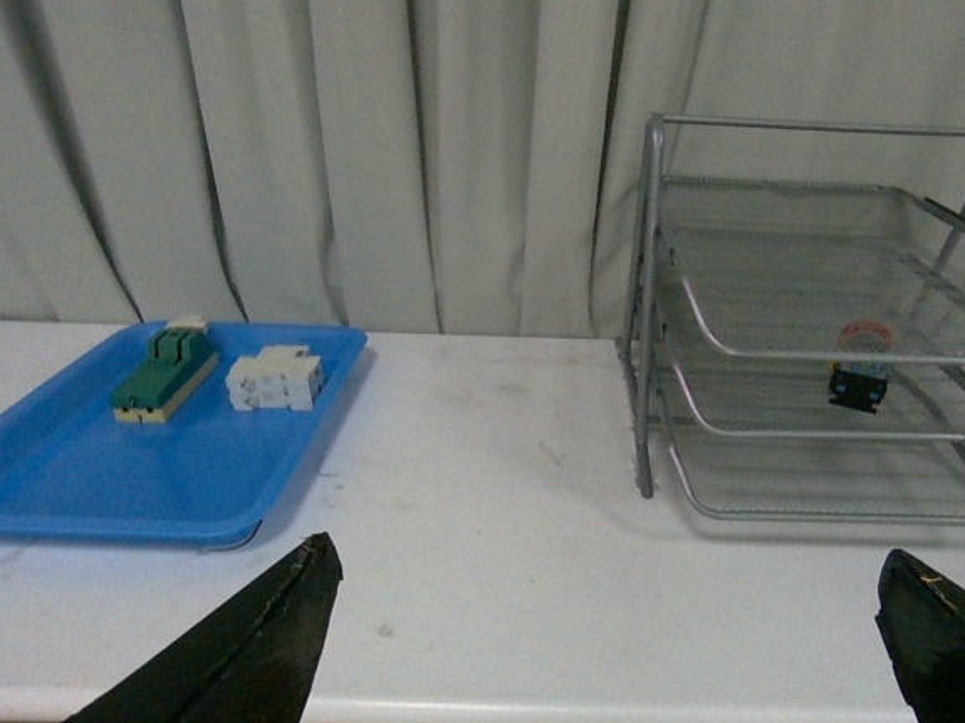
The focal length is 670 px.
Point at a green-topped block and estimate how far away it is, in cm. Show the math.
Location: (165, 371)
Edge pixels: (120, 422), (205, 329)
Size in the image = sqrt((205 - 120)^2 + (422 - 329)^2) = 126 px
Real size: about 12.1 cm
Depth = focal length * real size / size in the image = 670 * 12.1 / 126 = 64.3 cm
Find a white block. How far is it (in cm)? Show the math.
Location: (274, 378)
Edge pixels: (225, 379), (323, 379)
Size in the image = 323 - 225 = 98 px
Real size: about 8.6 cm
Depth = focal length * real size / size in the image = 670 * 8.6 / 98 = 58.8 cm
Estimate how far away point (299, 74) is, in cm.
61.0
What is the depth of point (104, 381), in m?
0.656
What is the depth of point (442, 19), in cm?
57.4
